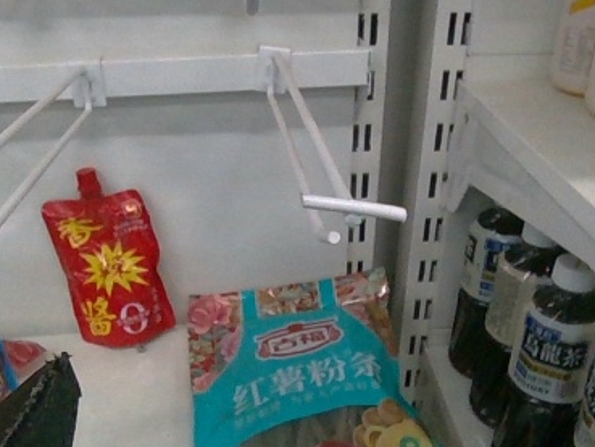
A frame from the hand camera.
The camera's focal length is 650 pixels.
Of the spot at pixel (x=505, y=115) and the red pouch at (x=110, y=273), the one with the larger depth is the red pouch at (x=110, y=273).
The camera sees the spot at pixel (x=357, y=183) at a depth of 24.6 inches.
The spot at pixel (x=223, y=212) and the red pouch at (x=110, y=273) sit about 4.7 inches from each other.
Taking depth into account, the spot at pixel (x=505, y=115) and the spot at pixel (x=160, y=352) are 14.8 inches apart.
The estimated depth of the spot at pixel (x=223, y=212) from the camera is 23.8 inches.
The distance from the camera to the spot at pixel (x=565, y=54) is 20.7 inches.
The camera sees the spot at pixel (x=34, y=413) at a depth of 3.2 inches.
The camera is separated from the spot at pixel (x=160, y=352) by 24.3 inches.
